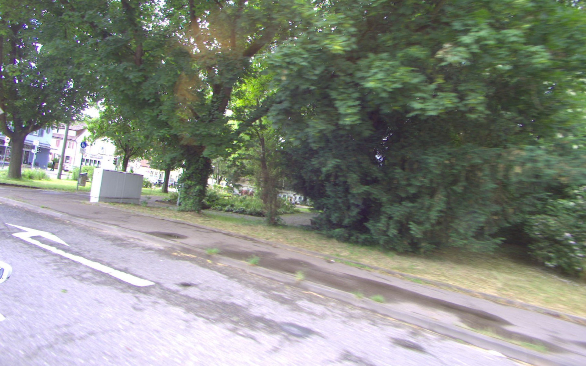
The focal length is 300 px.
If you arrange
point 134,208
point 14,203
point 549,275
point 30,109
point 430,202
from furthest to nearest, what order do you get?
point 30,109, point 134,208, point 14,203, point 549,275, point 430,202

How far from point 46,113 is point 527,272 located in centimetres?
2284

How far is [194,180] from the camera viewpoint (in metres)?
12.1

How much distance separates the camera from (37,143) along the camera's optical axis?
39451mm

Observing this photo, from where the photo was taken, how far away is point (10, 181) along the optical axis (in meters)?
17.0

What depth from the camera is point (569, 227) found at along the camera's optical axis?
284 inches

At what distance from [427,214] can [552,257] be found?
3578mm

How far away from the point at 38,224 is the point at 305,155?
696 centimetres

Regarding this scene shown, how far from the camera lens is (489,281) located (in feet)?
20.8

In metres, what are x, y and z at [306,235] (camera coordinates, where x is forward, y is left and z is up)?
(9.87, -0.40, -1.41)

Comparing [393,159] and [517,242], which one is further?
[517,242]

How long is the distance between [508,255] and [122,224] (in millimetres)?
11508

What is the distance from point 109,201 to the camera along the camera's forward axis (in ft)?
39.9

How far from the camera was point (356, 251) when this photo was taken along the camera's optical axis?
8.23 metres

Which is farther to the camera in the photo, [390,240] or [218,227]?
[218,227]

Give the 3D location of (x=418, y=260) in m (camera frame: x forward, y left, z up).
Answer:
(7.69, -3.17, -1.71)

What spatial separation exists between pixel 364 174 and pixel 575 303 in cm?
482

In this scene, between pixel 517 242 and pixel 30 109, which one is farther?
pixel 30 109

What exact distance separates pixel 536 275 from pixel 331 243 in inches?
197

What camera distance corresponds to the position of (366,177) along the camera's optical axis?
835 centimetres

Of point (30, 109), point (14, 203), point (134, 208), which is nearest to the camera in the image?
point (14, 203)

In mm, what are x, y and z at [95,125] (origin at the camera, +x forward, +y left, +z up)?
(28337, 18654, 5926)

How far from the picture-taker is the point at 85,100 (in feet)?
43.9
